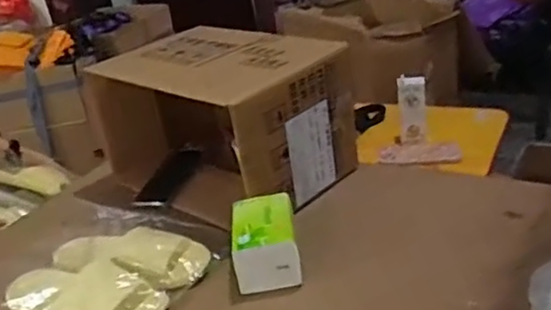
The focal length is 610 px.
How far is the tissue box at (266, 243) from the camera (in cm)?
90.4
